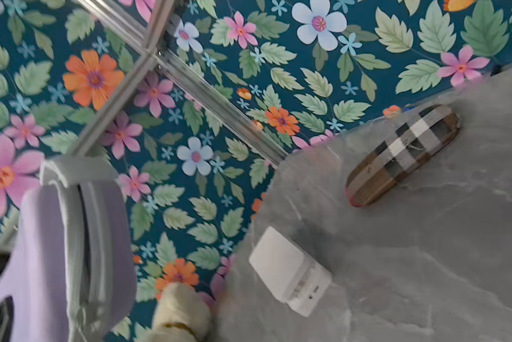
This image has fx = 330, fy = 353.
the white box @ (287, 269) real width (centimetres)	6.9
